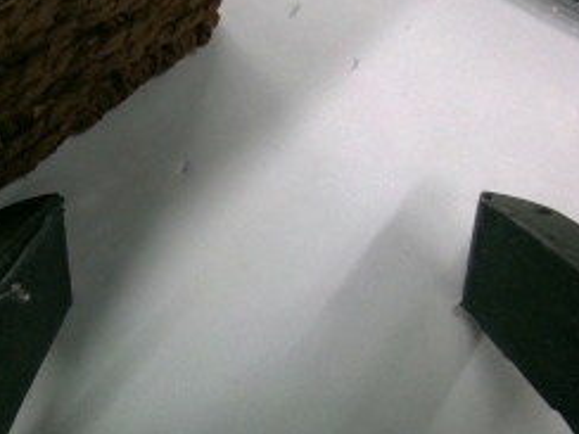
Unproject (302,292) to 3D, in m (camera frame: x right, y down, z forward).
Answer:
(0.002, 0.015, 0.104)

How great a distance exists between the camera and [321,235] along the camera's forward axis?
11.0cm

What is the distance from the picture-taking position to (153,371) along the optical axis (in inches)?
3.71

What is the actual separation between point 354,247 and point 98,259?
0.052 m

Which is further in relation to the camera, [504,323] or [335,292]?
[335,292]

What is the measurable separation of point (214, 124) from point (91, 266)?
42mm

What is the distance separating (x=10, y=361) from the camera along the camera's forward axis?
0.064m

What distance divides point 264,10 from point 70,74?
5.9cm

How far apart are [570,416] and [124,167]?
0.291 ft

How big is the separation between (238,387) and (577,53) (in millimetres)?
118

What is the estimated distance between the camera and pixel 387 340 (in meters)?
0.103

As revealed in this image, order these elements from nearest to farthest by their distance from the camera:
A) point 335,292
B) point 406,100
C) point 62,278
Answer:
point 62,278 → point 335,292 → point 406,100

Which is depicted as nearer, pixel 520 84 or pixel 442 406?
pixel 442 406

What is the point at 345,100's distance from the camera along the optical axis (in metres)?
0.124

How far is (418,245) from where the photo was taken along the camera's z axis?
112 millimetres

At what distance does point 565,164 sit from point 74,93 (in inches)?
4.29

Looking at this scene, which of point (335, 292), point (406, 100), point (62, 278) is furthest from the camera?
point (406, 100)

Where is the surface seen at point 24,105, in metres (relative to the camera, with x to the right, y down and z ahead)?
(-0.048, -0.020, 0.088)

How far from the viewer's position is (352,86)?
0.126 m

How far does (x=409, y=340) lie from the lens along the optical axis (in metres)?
0.104

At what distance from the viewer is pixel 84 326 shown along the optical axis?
9.5 centimetres

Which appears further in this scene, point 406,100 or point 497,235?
point 406,100

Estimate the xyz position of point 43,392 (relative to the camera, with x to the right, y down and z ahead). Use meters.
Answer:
(-0.045, 0.032, 0.090)
